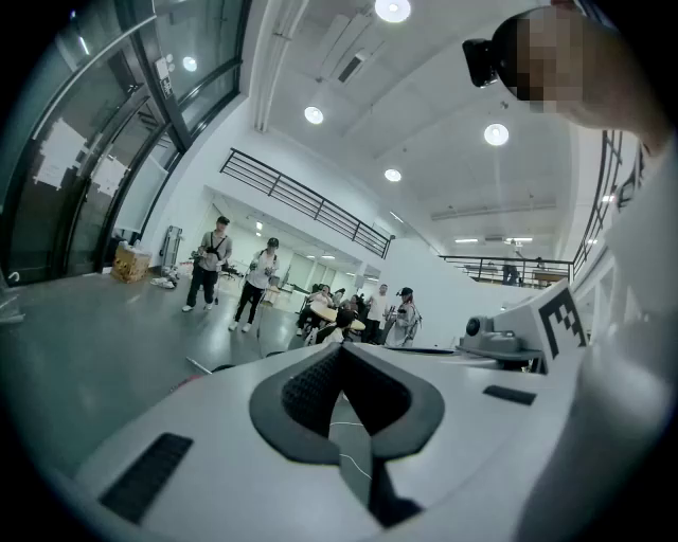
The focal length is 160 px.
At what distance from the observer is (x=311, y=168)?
485.5 centimetres

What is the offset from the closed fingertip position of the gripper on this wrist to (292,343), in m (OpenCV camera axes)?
(-0.885, 1.347, 2.633)

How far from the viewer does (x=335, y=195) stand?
5.361 meters

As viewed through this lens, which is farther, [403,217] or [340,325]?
[403,217]

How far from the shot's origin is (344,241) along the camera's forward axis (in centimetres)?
540.0

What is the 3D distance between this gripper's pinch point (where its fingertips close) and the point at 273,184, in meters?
5.124

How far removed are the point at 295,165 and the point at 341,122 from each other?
2.044 metres

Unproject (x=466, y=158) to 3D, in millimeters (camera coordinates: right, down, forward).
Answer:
(4021, -3513, 3693)

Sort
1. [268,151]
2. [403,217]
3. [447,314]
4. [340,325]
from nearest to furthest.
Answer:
1. [340,325]
2. [447,314]
3. [268,151]
4. [403,217]

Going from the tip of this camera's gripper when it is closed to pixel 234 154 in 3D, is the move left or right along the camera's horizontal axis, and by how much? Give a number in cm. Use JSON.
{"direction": "left", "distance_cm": 307.5}

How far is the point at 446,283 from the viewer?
389.9 cm

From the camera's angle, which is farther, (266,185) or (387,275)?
(387,275)

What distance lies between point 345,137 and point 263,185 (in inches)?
125.64

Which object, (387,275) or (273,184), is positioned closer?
(273,184)

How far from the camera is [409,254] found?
17.454 ft

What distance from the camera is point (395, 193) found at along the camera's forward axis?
20.169ft

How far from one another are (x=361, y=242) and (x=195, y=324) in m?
5.491

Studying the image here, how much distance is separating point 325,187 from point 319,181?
0.306 metres

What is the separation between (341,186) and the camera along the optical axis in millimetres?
5486

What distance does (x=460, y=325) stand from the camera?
10.687 feet

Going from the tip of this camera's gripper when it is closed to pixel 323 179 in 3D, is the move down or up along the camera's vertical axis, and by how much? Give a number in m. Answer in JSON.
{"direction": "up", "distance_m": 3.133}

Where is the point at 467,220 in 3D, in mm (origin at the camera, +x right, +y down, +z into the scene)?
(6058, -2268, 6272)

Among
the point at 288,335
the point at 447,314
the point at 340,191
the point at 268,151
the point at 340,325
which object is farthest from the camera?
the point at 340,191

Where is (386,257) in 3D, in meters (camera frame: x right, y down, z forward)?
(1.843, -0.423, 6.279)

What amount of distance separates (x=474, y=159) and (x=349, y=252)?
17.292 ft

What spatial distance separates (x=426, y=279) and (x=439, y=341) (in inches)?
69.99

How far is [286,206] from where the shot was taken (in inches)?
173.19
